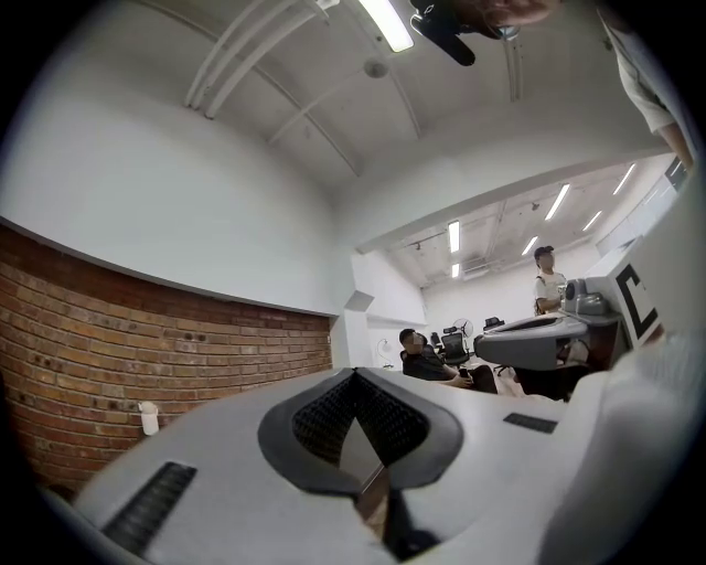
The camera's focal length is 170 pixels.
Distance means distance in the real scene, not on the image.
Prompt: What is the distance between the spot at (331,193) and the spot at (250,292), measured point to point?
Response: Roughly 193.1 centimeters.

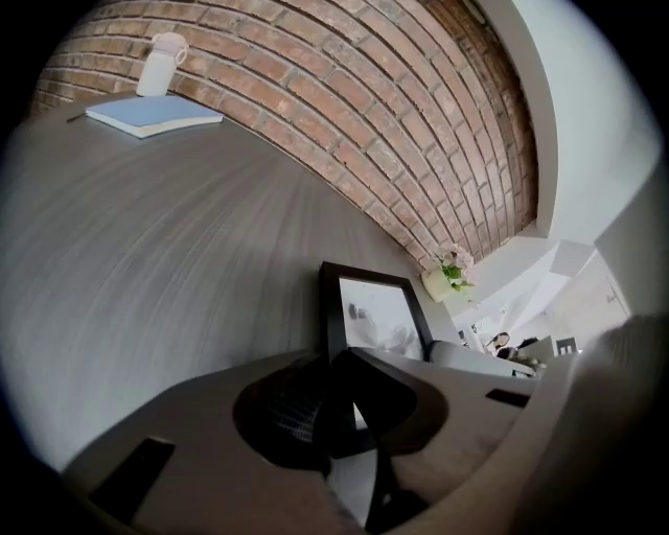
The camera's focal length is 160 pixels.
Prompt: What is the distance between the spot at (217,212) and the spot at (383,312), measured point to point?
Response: Roughly 17.3 centimeters.

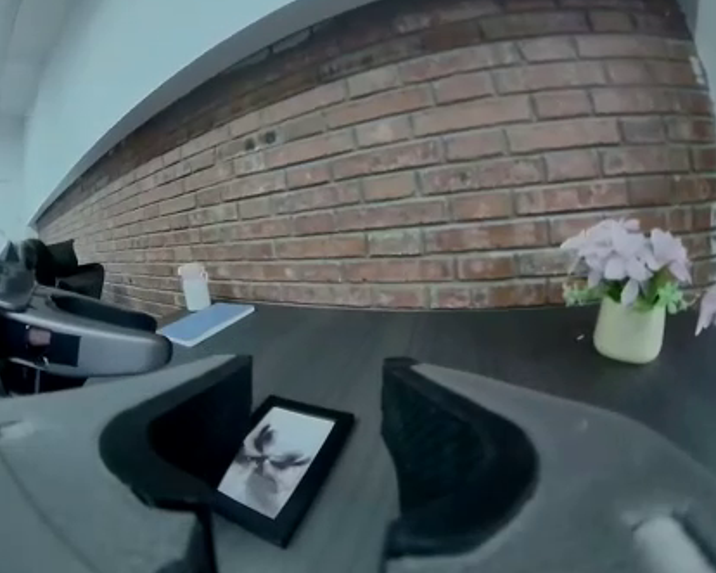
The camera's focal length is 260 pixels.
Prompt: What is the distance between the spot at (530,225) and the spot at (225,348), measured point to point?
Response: Roughly 62.6 centimeters.

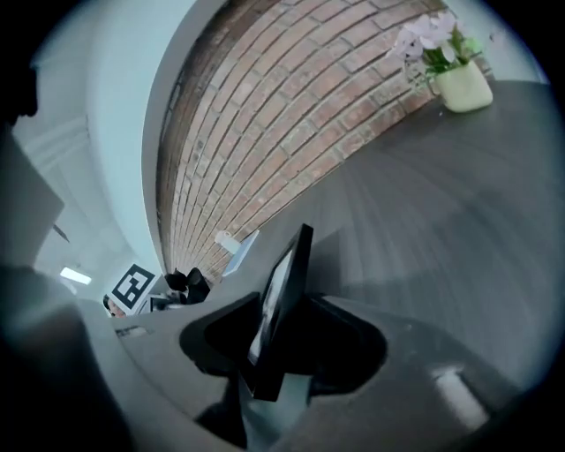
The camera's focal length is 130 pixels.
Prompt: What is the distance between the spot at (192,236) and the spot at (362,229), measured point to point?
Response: Roughly 115.4 centimeters.

